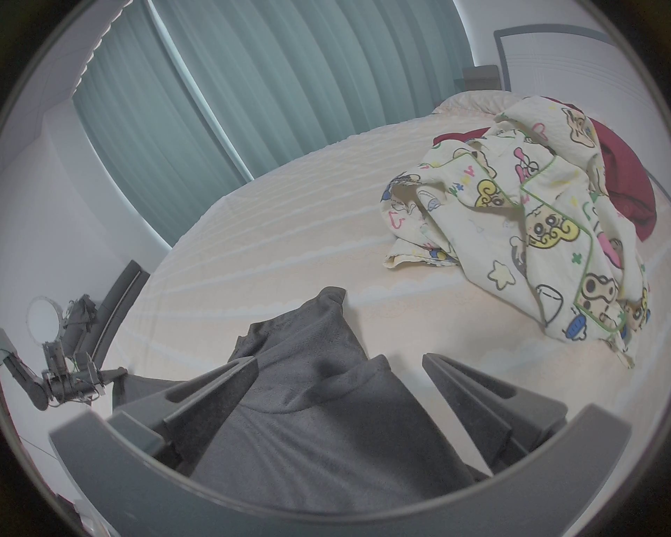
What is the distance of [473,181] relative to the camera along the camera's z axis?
0.431ft

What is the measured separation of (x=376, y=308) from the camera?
0.506 feet

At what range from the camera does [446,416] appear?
8.2 cm

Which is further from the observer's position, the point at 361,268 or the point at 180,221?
the point at 180,221

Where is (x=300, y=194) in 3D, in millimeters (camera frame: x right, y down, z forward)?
(-87, -185, 429)

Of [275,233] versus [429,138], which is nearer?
[275,233]

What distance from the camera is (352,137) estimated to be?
0.75 m

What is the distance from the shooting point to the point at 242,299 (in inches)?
9.35

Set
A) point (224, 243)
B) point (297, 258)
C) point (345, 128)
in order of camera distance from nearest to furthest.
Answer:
point (297, 258), point (224, 243), point (345, 128)

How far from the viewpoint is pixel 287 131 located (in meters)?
1.03

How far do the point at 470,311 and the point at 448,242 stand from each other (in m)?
0.06

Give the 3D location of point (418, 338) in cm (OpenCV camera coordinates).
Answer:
(6.3, 5.2, 12.4)

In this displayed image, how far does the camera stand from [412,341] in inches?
4.90

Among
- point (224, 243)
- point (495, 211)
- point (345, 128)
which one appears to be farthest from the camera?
point (345, 128)

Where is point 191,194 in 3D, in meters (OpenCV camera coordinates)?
(-1.363, -0.699, 1.358)

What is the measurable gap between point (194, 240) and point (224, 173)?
3.079 feet

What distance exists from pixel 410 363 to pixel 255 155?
4.959ft

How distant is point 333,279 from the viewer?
7.74 inches

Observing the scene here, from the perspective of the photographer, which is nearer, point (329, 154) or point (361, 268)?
point (361, 268)

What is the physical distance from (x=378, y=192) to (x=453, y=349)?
260 mm

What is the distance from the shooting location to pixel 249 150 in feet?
3.64

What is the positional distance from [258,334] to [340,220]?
0.20 meters

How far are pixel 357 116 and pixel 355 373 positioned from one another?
1347 millimetres
